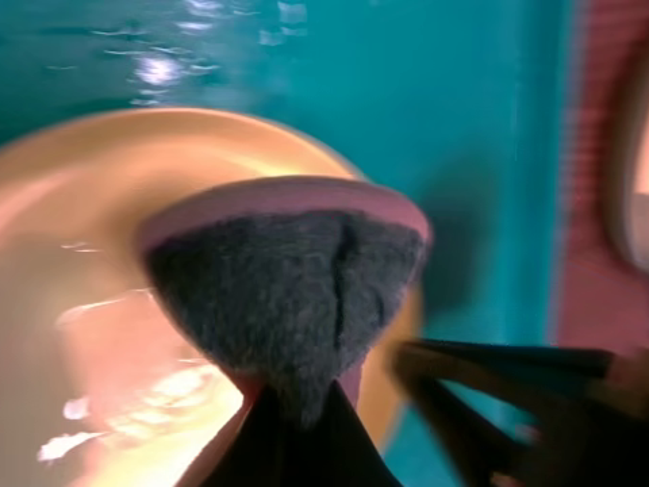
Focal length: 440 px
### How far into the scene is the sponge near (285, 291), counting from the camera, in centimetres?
That's 9.3 centimetres.

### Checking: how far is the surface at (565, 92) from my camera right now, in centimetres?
That's 21.5 centimetres.

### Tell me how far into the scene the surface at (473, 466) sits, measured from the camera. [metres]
0.165 metres, roughly.

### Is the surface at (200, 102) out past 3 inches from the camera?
yes

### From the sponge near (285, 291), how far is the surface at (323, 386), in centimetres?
2.1 centimetres or so.

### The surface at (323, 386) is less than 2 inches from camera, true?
no

